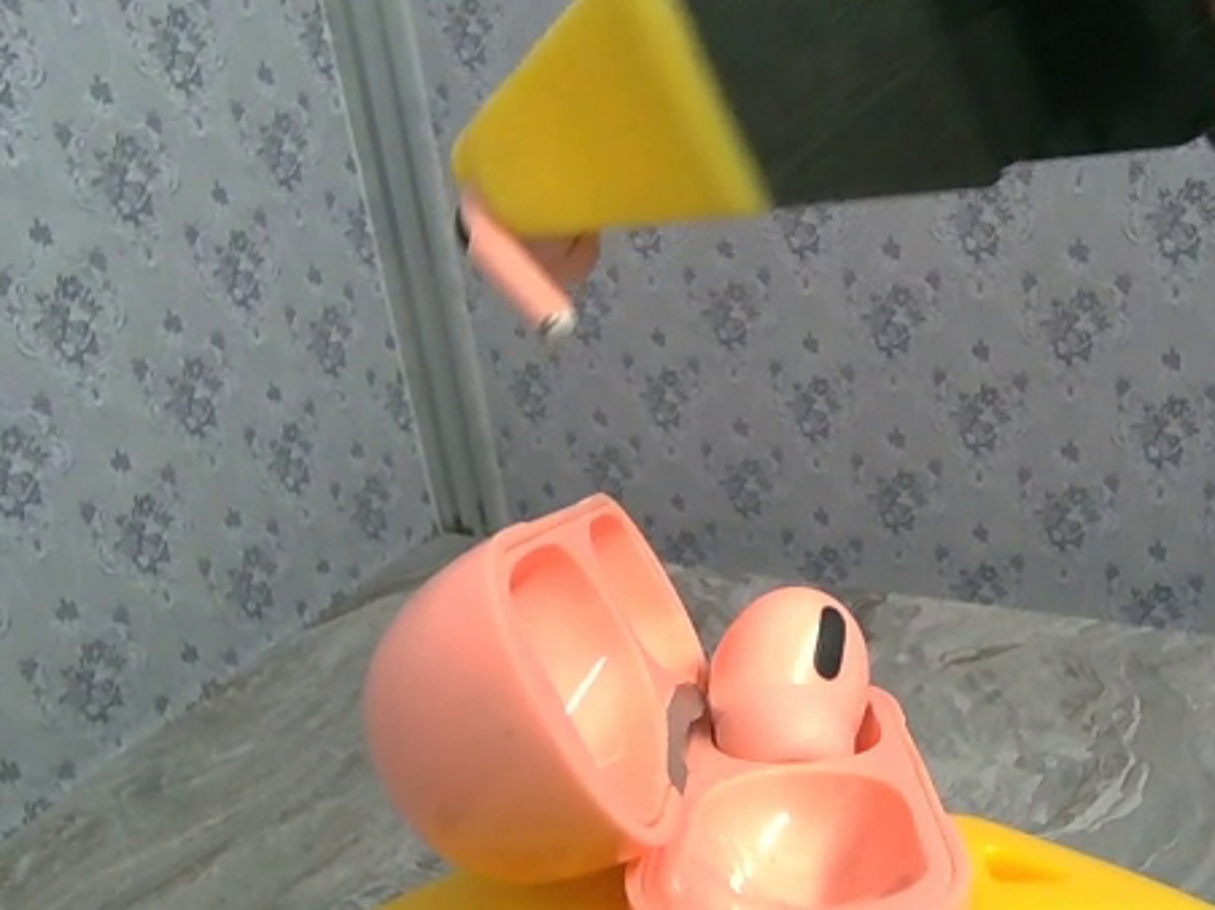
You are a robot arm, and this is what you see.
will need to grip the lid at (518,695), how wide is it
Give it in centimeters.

I'd estimate 2.1 cm.

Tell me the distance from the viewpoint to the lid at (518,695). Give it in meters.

Its depth is about 0.059 m.

